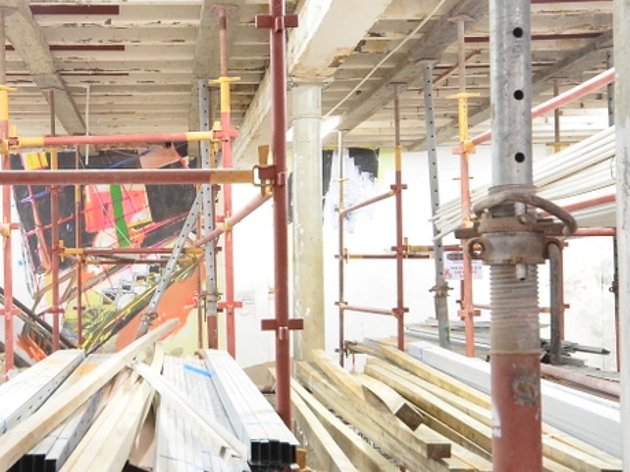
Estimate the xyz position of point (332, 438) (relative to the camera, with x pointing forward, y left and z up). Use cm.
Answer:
(368, -6, -105)

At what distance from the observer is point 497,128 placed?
172 cm

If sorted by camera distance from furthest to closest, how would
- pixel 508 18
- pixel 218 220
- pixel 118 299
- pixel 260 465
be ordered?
pixel 118 299 > pixel 218 220 > pixel 260 465 > pixel 508 18

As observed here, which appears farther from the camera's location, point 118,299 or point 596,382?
point 118,299

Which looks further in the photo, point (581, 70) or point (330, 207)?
point (330, 207)

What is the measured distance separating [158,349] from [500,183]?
3480 mm

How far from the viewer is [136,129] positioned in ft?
29.3

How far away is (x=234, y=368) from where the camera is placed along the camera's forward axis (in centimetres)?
386

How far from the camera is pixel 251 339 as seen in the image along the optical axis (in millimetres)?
9725

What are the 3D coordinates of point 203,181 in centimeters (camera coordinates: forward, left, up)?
(269, 45, 21)

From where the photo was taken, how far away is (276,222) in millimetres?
2705

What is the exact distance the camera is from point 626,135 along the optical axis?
1.71 meters

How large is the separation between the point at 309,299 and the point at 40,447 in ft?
10.9

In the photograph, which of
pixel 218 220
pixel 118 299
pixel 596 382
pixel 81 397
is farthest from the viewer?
pixel 118 299

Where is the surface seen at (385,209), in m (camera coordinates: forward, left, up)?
(10.49, -0.88, 0.36)

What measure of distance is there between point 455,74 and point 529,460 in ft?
19.9

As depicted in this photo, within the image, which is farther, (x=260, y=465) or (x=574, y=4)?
(x=574, y=4)

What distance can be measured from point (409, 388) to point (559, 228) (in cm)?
295

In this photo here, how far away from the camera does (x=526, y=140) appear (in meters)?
1.70

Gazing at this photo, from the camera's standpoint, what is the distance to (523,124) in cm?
169

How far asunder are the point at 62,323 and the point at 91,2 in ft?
16.7

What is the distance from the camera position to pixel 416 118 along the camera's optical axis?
9286 millimetres

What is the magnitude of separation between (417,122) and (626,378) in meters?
8.02
